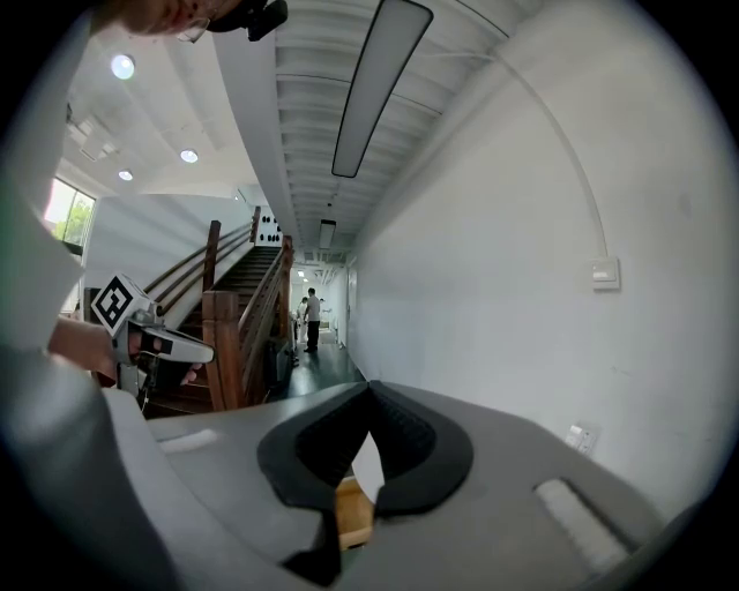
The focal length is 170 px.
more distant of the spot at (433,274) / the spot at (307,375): The spot at (307,375).
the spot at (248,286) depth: 2.70 m.
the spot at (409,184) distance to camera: 1.38 m.
